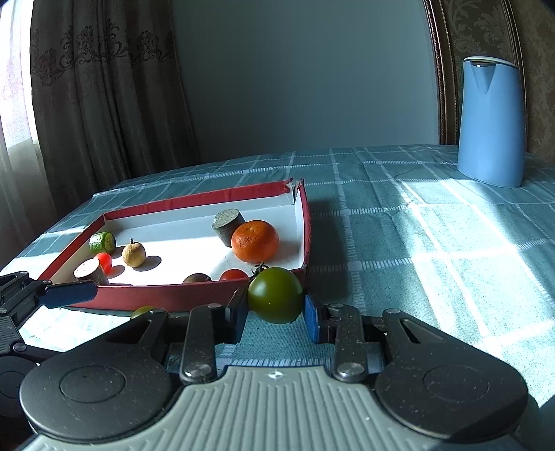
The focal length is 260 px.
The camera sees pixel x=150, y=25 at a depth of 92.1 cm.
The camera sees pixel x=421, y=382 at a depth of 4.6 cm.
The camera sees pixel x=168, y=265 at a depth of 26.7 cm.
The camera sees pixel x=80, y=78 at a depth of 66.0 cm.
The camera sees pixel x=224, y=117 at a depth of 125.0 cm.
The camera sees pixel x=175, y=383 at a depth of 5.0 cm.
